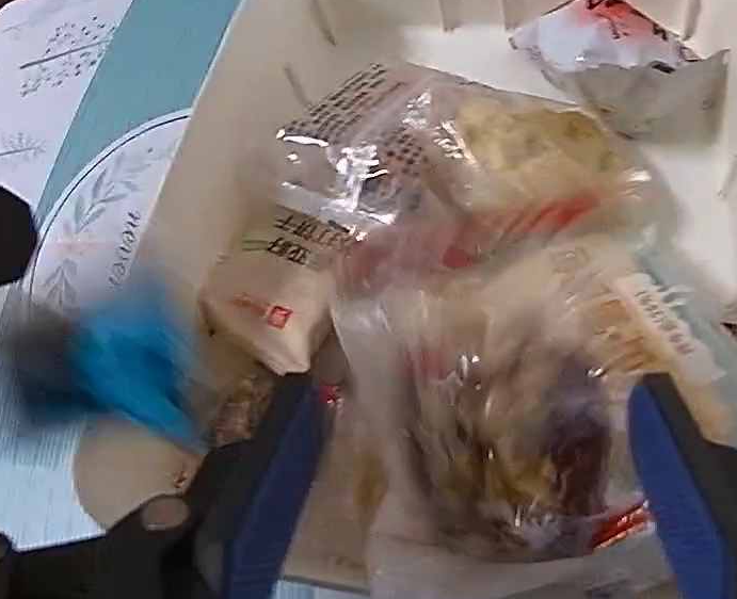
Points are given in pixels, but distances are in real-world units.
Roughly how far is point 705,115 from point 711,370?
16.6 centimetres

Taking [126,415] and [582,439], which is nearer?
[582,439]

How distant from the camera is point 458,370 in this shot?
20.5 cm

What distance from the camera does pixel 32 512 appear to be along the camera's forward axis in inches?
12.10

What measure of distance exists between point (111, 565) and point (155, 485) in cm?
17.7

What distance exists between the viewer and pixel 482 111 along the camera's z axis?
0.251 meters

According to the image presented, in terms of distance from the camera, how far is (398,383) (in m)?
0.214

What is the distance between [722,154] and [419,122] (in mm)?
152

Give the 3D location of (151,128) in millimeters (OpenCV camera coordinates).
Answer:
(-145, -107, 403)

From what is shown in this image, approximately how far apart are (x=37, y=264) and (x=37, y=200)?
5.4 cm

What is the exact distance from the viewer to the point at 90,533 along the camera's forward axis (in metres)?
0.294

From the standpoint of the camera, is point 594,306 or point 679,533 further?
point 594,306

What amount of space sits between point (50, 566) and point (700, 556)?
8.9 centimetres

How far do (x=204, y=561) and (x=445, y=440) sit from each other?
0.124 metres

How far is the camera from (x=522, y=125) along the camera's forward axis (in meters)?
0.247

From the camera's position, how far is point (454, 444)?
19.1cm

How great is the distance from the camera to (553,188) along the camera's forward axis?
24.8 cm

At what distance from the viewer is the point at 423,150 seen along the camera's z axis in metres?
0.259

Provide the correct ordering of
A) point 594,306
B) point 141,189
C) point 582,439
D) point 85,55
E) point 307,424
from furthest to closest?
point 85,55
point 141,189
point 594,306
point 582,439
point 307,424

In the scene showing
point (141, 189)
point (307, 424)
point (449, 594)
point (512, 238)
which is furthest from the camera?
point (141, 189)

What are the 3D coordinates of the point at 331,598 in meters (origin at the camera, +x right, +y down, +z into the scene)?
(-0.020, 0.126, 0.256)

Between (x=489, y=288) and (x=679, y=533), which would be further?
(x=489, y=288)

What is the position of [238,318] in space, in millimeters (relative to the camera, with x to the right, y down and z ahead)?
(-56, 9, 276)
